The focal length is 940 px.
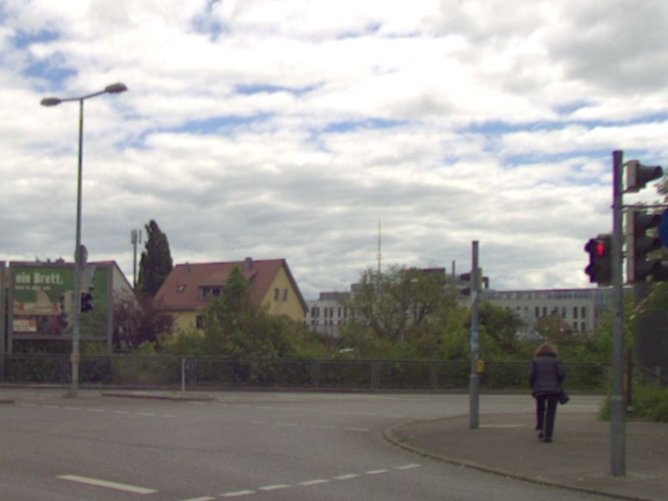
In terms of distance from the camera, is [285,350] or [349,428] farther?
[285,350]

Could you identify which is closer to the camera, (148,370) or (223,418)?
(223,418)

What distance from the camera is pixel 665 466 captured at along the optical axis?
37.0 ft

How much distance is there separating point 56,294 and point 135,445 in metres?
22.7

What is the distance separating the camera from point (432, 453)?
491 inches

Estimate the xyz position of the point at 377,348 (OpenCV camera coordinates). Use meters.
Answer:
(1.57, 3.80, 38.27)

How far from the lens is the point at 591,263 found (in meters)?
12.3

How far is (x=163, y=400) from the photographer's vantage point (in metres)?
22.8

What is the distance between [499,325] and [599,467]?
2940 centimetres

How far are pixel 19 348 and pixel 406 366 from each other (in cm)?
1499

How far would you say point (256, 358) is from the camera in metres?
35.5

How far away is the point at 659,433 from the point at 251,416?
745 centimetres

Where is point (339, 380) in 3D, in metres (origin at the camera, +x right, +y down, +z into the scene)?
(0.10, 4.83, 36.44)

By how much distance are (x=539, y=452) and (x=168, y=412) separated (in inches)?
332

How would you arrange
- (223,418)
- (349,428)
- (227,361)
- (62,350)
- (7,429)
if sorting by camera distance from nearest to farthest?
(7,429) < (349,428) < (223,418) < (62,350) < (227,361)

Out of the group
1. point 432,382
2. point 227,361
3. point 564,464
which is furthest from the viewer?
point 432,382

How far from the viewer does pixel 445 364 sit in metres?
38.3

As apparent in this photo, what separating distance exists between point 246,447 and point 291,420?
473 cm

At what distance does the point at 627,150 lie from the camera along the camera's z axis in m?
12.4

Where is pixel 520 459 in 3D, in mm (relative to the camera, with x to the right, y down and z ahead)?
(2192, 2480, 12023)

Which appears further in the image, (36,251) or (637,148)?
(36,251)

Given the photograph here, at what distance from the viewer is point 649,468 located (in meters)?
11.2

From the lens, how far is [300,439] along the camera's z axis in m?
13.9
